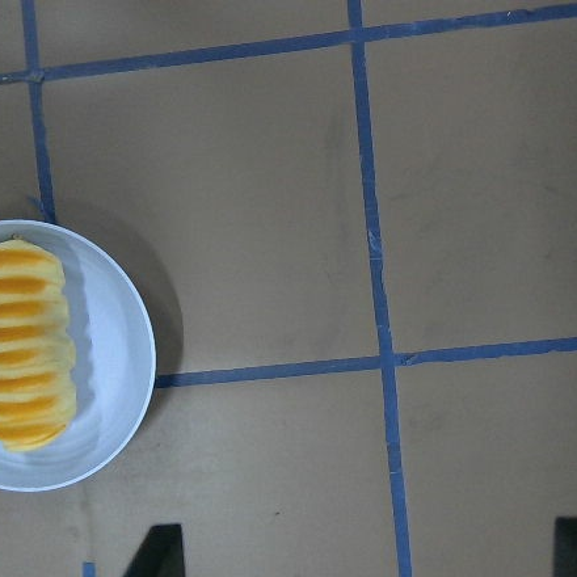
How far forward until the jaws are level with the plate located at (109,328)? 31 cm
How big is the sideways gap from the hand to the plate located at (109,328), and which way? 17 cm left
